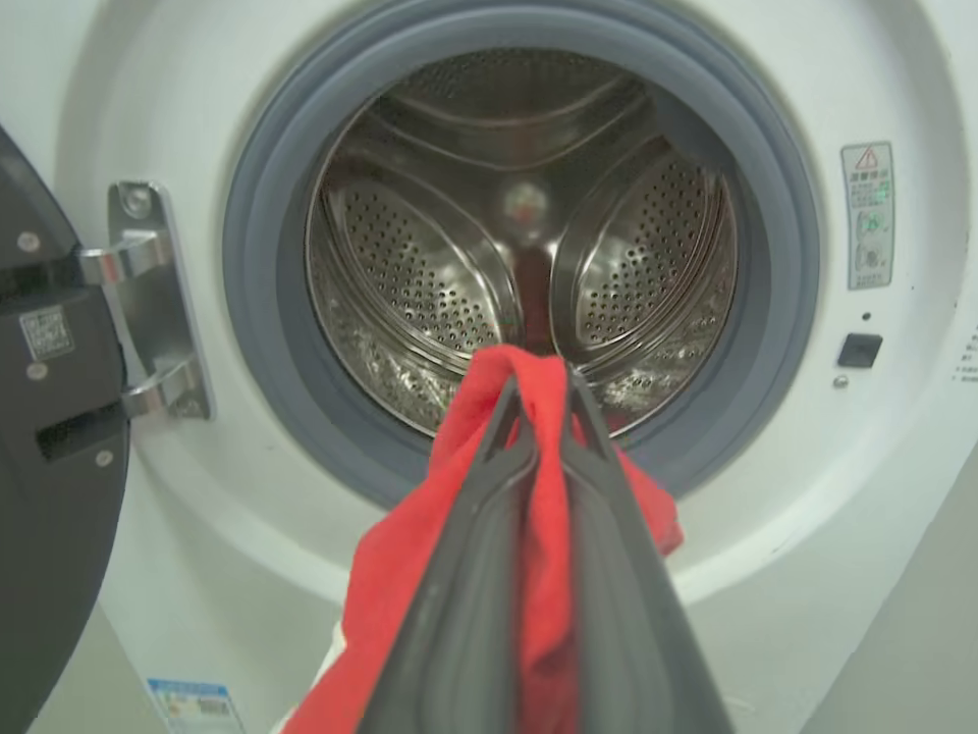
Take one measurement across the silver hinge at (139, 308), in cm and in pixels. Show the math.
Actual size: about 12.4 cm
Endpoints: (113, 185), (161, 412)
Apparent size = sqrt((161 - 113)^2 + (412 - 185)^2) = 232 px
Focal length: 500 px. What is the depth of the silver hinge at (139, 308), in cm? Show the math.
Depth = focal length * actual size / apparent size = 500 * 12.4 / 232 = 26.7 cm
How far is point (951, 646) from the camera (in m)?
0.661
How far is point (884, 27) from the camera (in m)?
0.228
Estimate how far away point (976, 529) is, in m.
0.879
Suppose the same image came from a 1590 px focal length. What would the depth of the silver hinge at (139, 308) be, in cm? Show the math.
Depth = focal length * actual size / apparent size = 1590 * 12.4 / 232 = 85.0 cm
